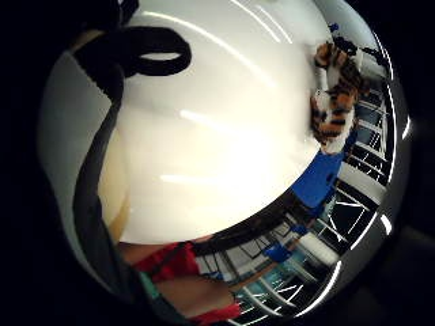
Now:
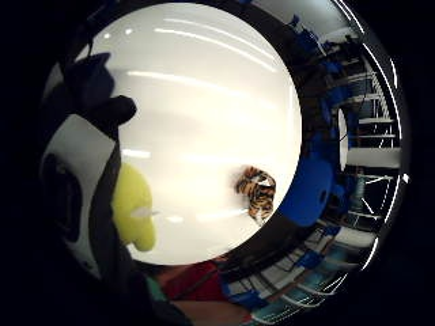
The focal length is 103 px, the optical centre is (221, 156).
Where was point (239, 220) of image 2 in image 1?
[301, 129]
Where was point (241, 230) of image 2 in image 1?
[292, 157]
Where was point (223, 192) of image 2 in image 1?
[301, 47]
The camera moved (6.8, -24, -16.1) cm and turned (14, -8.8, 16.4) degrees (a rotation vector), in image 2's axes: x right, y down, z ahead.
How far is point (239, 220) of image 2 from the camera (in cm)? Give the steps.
In image 1: (301, 129)
Lens distortion: too large to triangulate
Depth: about 27.6 cm
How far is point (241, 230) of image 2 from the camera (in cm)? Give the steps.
In image 1: (292, 157)
Lens distortion: too large to triangulate
Depth: about 28.3 cm
